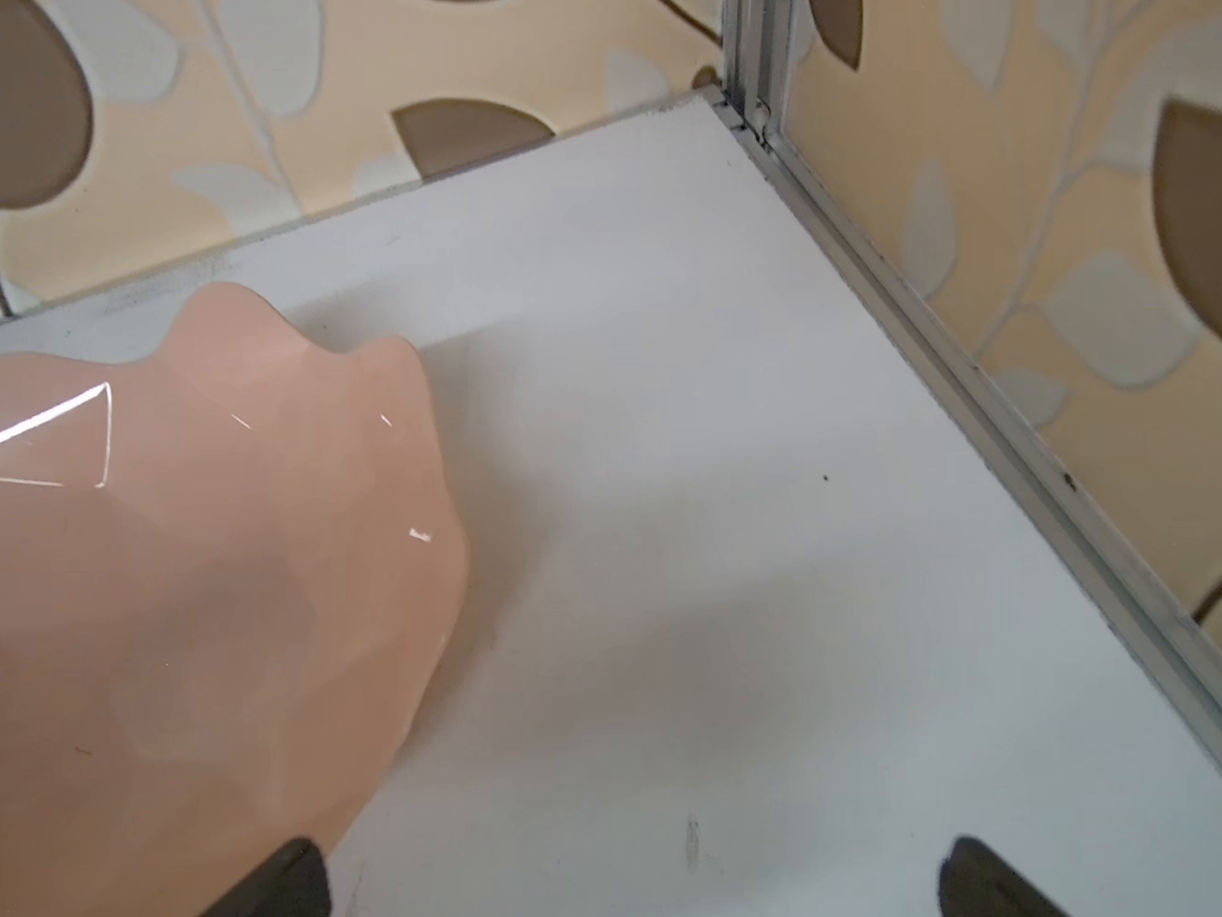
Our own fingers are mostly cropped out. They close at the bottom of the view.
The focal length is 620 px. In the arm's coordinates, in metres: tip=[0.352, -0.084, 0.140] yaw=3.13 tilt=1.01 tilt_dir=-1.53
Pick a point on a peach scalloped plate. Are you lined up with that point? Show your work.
Peach scalloped plate: pixel (110, 606)
Where the gripper would land if lowered straight down: (656, 899)
Gap right in the image ≈ -0.229 m
Gap up in the image ≈ 0.102 m
Image right, in the arm's axes = (cos(yaw), sin(yaw)) = (cos(3.13), sin(3.13)) = (-1.000, 0.012)
Image up, in the arm's axes = (-sin(yaw), cos(yaw)) = (-0.012, -1.000)
Move = gap right * image right + gap up * image up = -0.229 * (-1.000, 0.012) + 0.102 * (-0.012, -1.000) = (0.228, -0.105) m
Goal = tip + move = (0.352, -0.084) + (0.228, -0.105) = (0.580, -0.189) m
Length of the move = sqrt(0.228^2 + (-0.105)^2) = 0.251 m
Lined up (within 0.02 m)? 0.251 >= 0.02, so no
